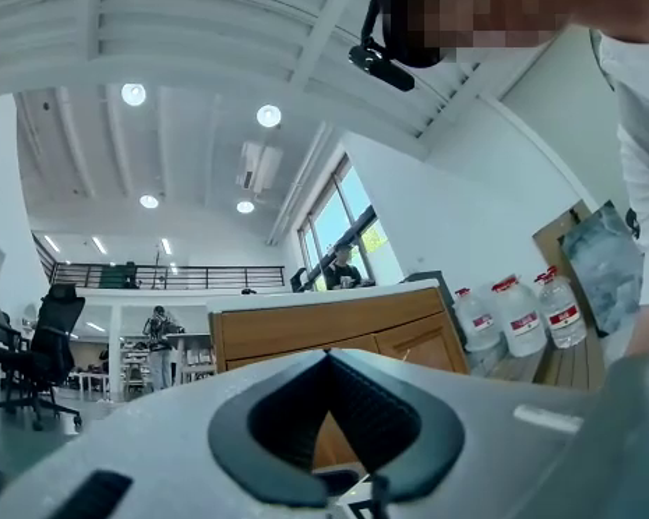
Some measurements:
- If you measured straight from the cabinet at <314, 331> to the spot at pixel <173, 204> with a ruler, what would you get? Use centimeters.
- 832 cm.
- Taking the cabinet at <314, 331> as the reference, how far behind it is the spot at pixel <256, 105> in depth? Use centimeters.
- 375 cm.
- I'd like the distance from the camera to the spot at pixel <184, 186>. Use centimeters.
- 588 cm.
